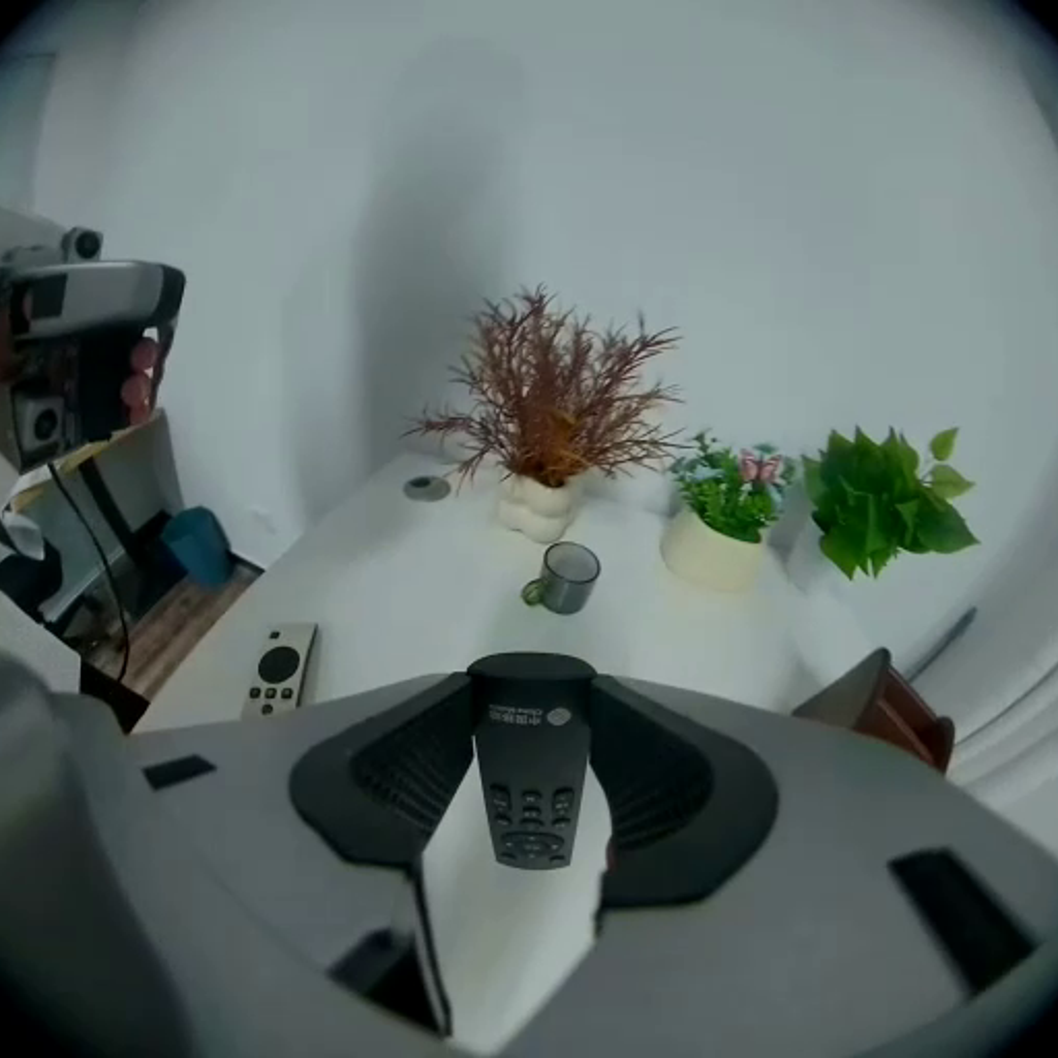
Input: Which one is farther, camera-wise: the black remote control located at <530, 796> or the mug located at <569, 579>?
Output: The mug.
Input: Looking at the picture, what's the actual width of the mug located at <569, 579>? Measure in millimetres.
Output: 53 millimetres.
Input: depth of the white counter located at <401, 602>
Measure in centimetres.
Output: 29.0 centimetres.
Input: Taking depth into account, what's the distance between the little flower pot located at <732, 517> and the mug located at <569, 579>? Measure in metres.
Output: 0.218 metres.
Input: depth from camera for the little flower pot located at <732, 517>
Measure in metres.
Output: 0.332 metres.
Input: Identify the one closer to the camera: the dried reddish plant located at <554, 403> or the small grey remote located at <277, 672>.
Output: The small grey remote.
